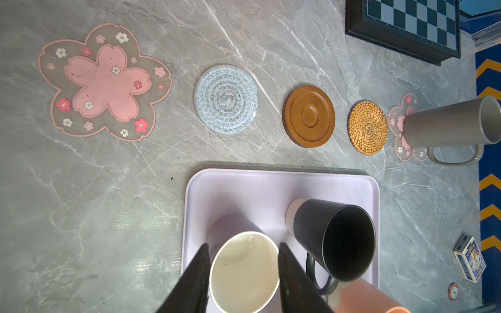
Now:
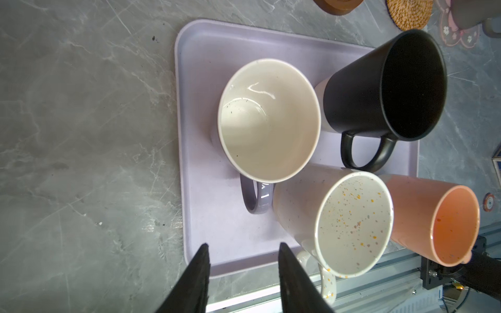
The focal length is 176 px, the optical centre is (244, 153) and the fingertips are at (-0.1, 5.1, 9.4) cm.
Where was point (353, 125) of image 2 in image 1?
[311, 255]
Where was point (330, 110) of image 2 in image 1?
[298, 233]
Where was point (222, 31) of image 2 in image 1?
[220, 172]
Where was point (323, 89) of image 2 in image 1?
[295, 211]
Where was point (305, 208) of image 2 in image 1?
out of view
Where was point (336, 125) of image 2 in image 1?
[302, 244]
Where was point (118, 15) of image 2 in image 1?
[149, 165]
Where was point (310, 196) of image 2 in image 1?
out of view
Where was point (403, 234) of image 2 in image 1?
out of view
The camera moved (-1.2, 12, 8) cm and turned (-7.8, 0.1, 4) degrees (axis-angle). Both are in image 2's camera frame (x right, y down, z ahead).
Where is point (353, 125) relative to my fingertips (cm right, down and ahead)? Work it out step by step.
Same point in image 1: (311, 255)
Lens distortion: small, but non-square pixels can throw off triangulation
Estimated depth: about 18.4 cm
Right of the camera: about 11.5 cm
Down from the camera: about -2.8 cm
From the fingertips = (right, down, depth) - fingertips = (11.5, -2.8, 18.4) - (-0.1, 5.1, 9.4) = (11.6, -7.9, 9.0) cm
Between the fingers? no
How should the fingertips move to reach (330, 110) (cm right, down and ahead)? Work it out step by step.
Same point in image 1: (298, 233)
Lens distortion: small, but non-square pixels can throw off triangulation
Estimated depth: about 20.5 cm
Right of the camera: about 10.1 cm
Down from the camera: about -4.8 cm
From the fingertips = (right, down, depth) - fingertips = (10.1, -4.8, 20.5) - (-0.1, 5.1, 9.4) = (10.2, -9.9, 11.1) cm
Between the fingers? no
